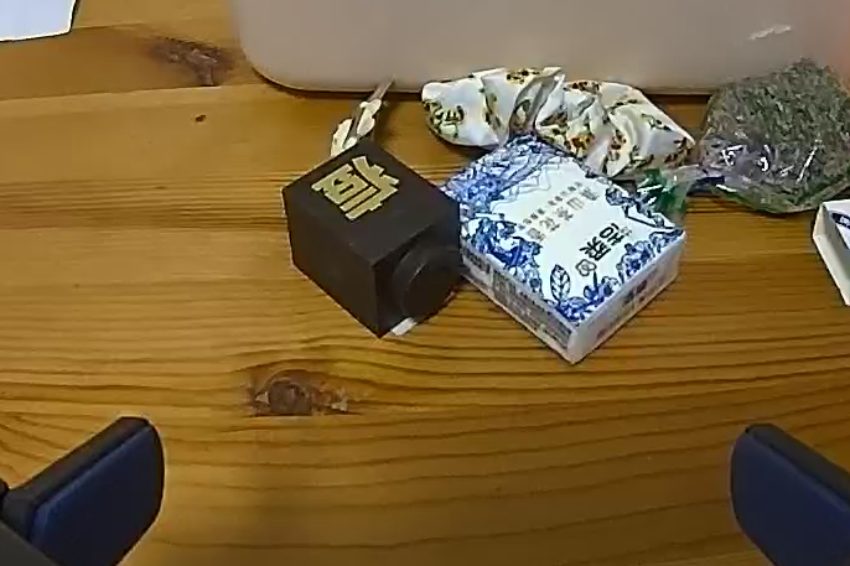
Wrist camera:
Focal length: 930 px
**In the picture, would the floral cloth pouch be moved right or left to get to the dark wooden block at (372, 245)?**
Left.

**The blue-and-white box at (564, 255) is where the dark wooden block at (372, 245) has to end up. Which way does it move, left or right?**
Right.

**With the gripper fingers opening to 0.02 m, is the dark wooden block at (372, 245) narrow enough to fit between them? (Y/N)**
N.

